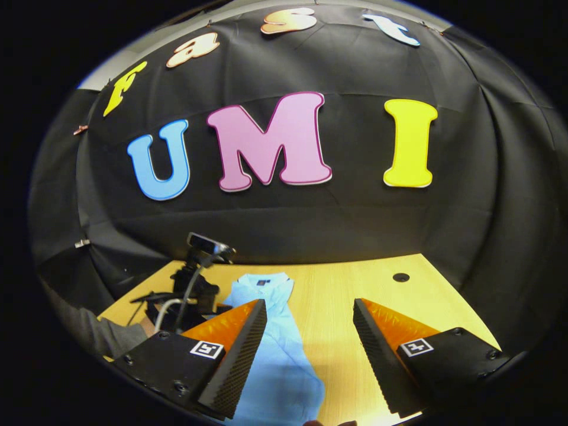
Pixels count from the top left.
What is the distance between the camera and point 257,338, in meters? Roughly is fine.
Depth: 0.10 meters.
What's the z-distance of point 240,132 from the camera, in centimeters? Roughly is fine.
It's roughly 49 centimeters from the lens.
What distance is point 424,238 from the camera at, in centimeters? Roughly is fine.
Its depth is about 54 centimeters.
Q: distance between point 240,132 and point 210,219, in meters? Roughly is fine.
Estimated: 0.34 meters.
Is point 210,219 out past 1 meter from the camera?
no
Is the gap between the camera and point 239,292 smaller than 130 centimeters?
yes
